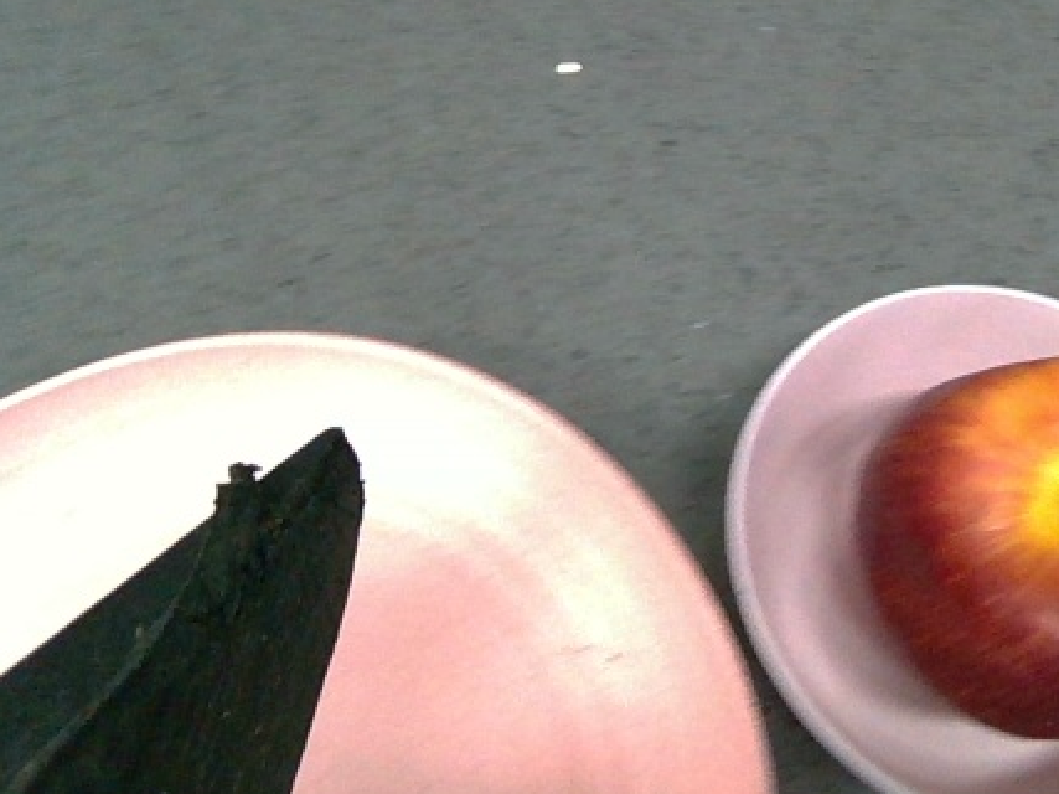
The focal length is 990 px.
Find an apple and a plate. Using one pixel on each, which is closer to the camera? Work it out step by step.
Apple: at (1032, 566), depth ≈ 17.8 cm
Plate: at (536, 698), depth ≈ 21.7 cm
Comparison: 17.8 < 21.7
Closer: apple
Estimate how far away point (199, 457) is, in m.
0.236
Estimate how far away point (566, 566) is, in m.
0.226
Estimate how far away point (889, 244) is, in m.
0.304
